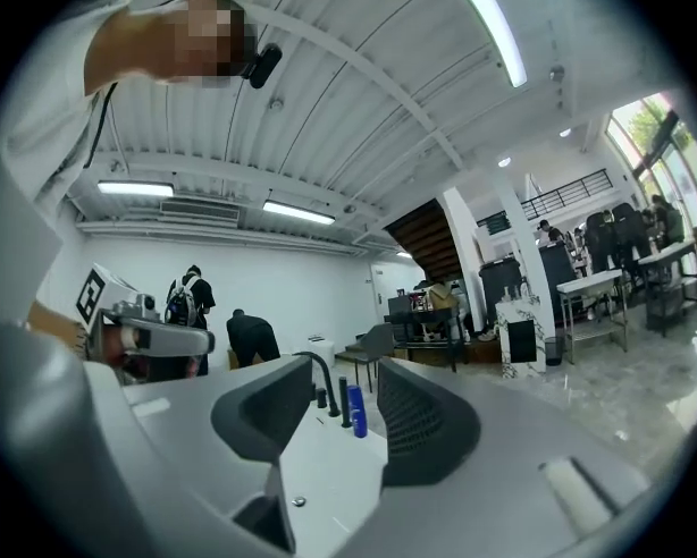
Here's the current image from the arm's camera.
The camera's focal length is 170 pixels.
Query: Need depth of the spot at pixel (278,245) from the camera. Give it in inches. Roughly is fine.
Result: 137 inches
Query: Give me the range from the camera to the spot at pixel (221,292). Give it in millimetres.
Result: 2681 millimetres
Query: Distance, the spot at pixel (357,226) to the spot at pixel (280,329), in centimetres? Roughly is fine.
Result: 274 centimetres
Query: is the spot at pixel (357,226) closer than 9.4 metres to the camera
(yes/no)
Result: Yes
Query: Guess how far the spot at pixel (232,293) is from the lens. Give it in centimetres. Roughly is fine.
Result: 279 centimetres
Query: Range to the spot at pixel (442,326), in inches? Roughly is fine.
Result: 101 inches
